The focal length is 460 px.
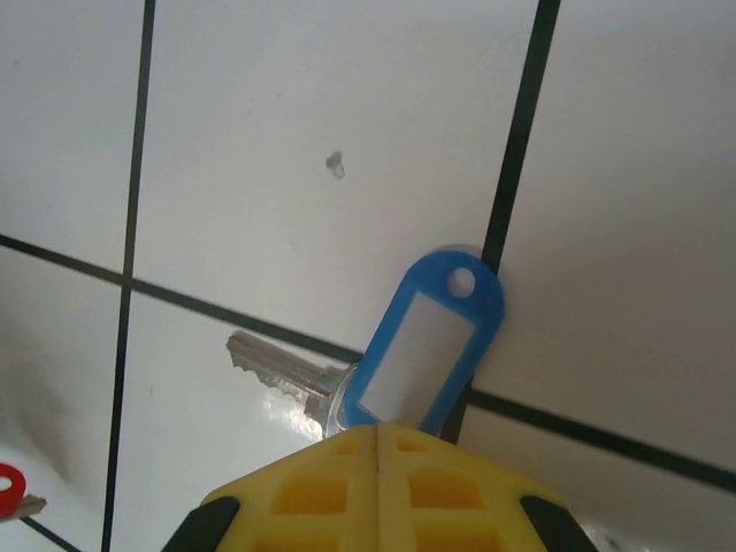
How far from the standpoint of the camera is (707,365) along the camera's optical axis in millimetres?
79

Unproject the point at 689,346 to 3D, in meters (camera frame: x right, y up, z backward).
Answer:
(0.057, -0.012, -0.080)

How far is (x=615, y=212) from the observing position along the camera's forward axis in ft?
0.268

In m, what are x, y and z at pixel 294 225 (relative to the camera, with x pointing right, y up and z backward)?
(-0.017, 0.013, -0.108)

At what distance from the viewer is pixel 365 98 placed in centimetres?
9.8

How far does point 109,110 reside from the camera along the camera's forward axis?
0.128 metres

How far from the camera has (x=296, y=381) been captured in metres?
0.113

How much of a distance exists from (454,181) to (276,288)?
0.050 metres

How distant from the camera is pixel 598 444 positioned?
0.087m

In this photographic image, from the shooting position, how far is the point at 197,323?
0.123 metres

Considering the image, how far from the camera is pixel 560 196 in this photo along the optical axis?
8.5 cm

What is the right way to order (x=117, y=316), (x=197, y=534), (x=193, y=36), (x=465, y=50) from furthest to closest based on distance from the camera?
(x=117, y=316)
(x=193, y=36)
(x=465, y=50)
(x=197, y=534)

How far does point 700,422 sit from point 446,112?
7.4cm

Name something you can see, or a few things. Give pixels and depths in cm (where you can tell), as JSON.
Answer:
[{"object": "blue-tagged key", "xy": [431, 334], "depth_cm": 9.8}, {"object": "red key", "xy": [9, 489]}]

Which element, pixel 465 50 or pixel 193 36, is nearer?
pixel 465 50

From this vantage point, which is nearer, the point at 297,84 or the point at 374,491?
the point at 374,491
